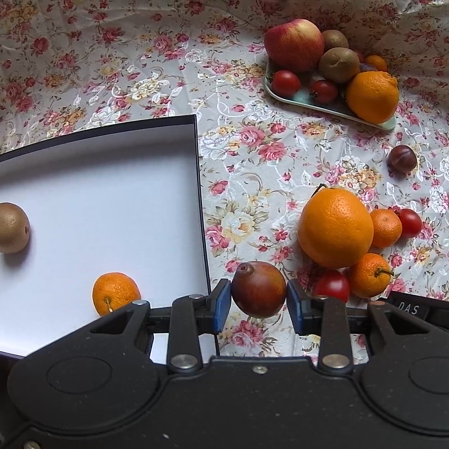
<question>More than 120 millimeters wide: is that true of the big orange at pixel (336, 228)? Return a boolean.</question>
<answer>false</answer>
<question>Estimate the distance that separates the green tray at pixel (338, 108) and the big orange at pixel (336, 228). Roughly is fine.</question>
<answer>189 millimeters</answer>
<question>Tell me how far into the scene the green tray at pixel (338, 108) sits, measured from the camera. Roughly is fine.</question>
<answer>297 millimeters</answer>
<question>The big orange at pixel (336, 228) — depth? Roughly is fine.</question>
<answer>193 millimeters</answer>
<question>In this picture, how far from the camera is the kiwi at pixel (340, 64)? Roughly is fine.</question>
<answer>246 millimeters</answer>
